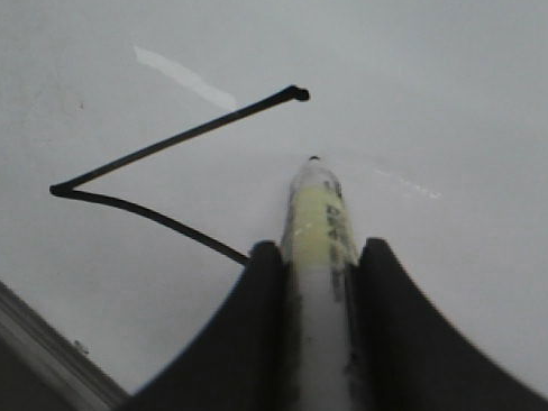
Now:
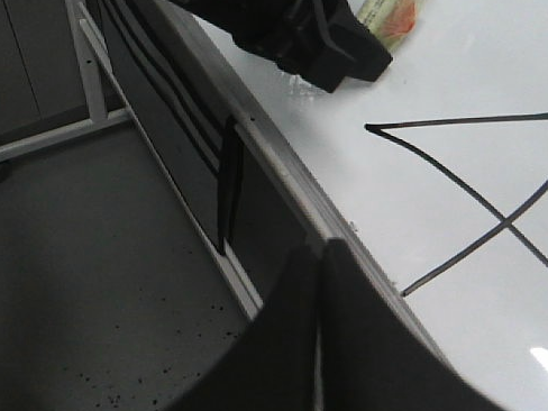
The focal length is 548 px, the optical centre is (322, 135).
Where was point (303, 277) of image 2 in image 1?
on the gripper
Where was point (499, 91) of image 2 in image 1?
[205, 80]
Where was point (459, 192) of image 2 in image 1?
[201, 250]
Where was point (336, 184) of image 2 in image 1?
[40, 290]
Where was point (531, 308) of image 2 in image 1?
hidden
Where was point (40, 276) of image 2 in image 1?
out of view
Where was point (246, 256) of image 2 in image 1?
hidden
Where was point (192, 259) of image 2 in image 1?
hidden
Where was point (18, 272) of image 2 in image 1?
out of view
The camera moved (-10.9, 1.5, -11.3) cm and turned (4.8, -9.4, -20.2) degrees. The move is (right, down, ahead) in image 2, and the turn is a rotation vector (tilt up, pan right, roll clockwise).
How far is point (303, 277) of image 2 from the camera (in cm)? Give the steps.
Same point in image 1: it moves with the camera, so can't triangulate
Depth by eye ≈ 9.5 cm
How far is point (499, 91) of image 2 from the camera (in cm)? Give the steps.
Same point in image 1: (205, 80)
Lens distortion: small
Without the rotation = (205, 80) rotated by (-4.8, 9.4, 20.2) degrees = (313, 105)
Disparity in x = 313 − 499 = -186 px
Pixels from centre = 313 − 322 = -9 px
Depth = (focal length × move right − pixels from centre × move ahead) / disparity = (548 × (-10.9) − (-9) × (-11.3)) / (-186) = (-5973.2 − 101.7) / (-186) = -6074.9 / (-186) = 32.7 cm
